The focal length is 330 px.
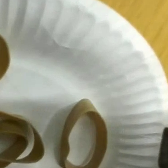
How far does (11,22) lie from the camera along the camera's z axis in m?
0.171

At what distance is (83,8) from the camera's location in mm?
177

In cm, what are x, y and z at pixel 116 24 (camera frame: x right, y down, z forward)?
(1.6, -3.1, 18.5)

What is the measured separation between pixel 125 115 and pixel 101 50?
49mm

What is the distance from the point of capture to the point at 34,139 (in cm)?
20.7

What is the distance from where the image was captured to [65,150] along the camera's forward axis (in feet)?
0.706

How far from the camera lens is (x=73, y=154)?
0.224 meters

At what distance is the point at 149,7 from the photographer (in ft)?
0.635

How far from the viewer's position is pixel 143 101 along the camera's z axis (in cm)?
21.4

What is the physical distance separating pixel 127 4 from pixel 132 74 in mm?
40

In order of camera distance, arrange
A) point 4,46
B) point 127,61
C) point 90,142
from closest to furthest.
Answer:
1. point 4,46
2. point 127,61
3. point 90,142

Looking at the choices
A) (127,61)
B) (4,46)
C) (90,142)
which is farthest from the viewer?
(90,142)

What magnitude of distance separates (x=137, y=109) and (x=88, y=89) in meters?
0.035

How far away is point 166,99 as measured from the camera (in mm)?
216

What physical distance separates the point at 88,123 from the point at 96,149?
22 millimetres

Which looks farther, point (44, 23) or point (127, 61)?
point (127, 61)

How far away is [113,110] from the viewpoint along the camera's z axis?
0.699 feet

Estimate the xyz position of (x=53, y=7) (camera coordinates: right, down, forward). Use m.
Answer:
(-0.016, -0.039, 0.173)

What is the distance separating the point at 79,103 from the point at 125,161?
2.27 inches

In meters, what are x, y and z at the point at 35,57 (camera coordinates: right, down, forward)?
(-0.027, -0.015, 0.183)

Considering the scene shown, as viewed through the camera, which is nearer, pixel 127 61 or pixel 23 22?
pixel 23 22

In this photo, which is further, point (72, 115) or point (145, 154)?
point (145, 154)
